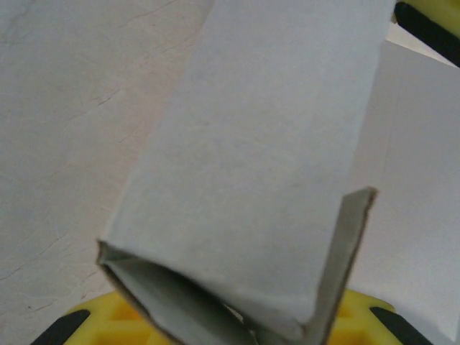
Give the 3D distance separating the surface at <433, 334> and the surface at <71, 260>. Measure in centimeters.
Answer:
20.8 cm
Give the 3D distance separating the surface at <186, 16> and the surface at <89, 310>. Measure in centimeters.
Answer:
19.2 cm
Give the 3D distance separating the surface at <367, 114> and the surface at <51, 169>. Measure in centimeters.
Answer:
20.3 cm
Find the depth of the surface at <186, 16>. Measure in centimeters.
Answer:
19.5 cm
